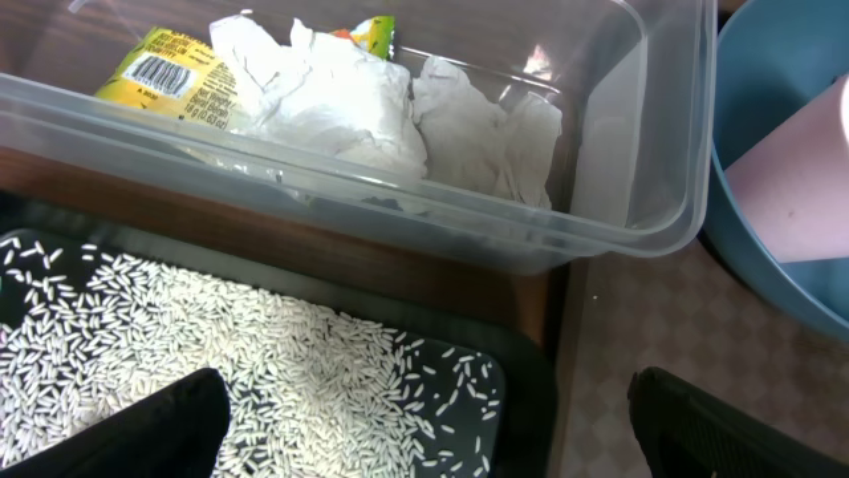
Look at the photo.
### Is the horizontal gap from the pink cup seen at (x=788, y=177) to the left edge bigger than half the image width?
yes

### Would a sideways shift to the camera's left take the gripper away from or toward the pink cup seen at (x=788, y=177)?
away from

